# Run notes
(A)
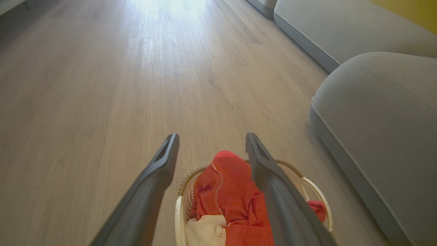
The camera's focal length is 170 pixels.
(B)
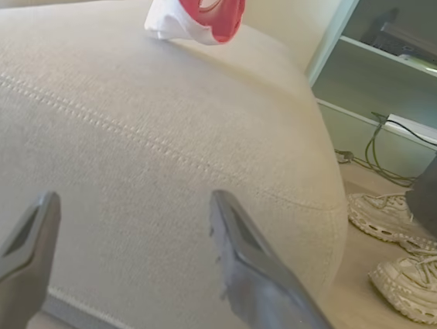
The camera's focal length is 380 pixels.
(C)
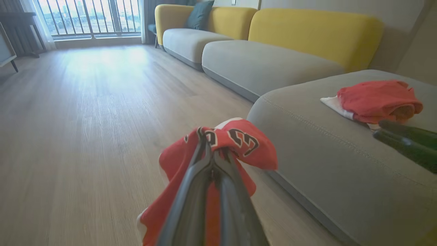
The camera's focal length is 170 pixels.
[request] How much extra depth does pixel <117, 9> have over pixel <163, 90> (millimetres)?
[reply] 1604
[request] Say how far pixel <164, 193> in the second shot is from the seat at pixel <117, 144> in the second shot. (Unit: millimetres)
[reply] 66
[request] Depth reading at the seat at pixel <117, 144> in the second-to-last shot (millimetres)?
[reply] 358
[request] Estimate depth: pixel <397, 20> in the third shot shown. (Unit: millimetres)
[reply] 1068
